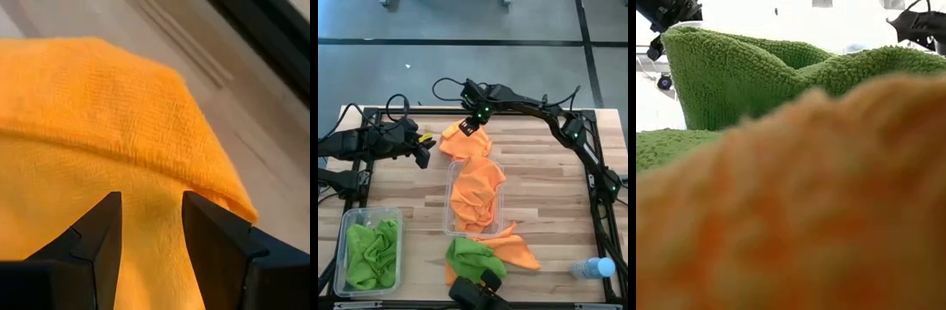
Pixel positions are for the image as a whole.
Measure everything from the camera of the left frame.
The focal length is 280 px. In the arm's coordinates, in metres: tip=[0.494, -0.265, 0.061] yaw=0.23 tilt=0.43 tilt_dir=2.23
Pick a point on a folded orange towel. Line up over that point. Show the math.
Folded orange towel: pixel (64, 129)
Spot straight below the gripper: (158, 199)
Error right in the image: about -0.038 m
Error up in the image: about 0.030 m
Image right, in the arm's axes = (cos(yaw), sin(yaw)) = (cos(0.23), sin(0.23)) = (0.974, 0.228)
Image up, in the arm's axes = (-sin(yaw), cos(yaw)) = (-0.228, 0.974)
Move = error right * image right + error up * image up = -0.038 * (0.974, 0.228) + 0.030 * (-0.228, 0.974) = (-0.044, 0.021) m
Target = tip + move = (0.494, -0.265) + (-0.044, 0.021) = (0.450, -0.244) m
Distance to move = sqrt((-0.044)^2 + 0.021^2) = 0.049 m
Already lined up (within 0.02 m)? 0.049 >= 0.02, so no
